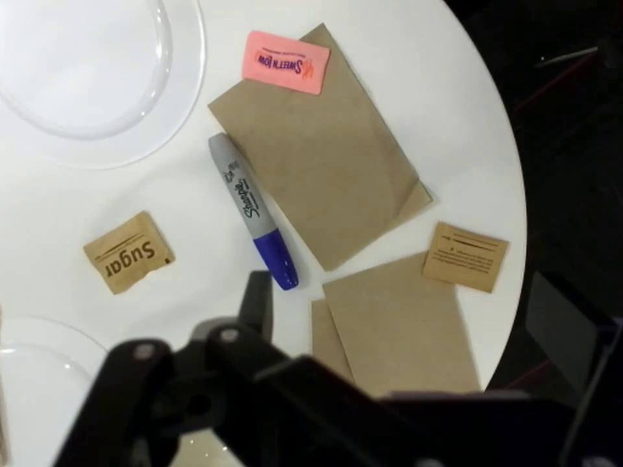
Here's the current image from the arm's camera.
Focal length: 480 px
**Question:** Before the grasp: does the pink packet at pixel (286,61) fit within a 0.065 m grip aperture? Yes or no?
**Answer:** yes

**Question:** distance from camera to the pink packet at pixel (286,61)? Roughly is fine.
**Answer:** 36 cm

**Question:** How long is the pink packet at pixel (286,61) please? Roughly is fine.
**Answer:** 6 cm

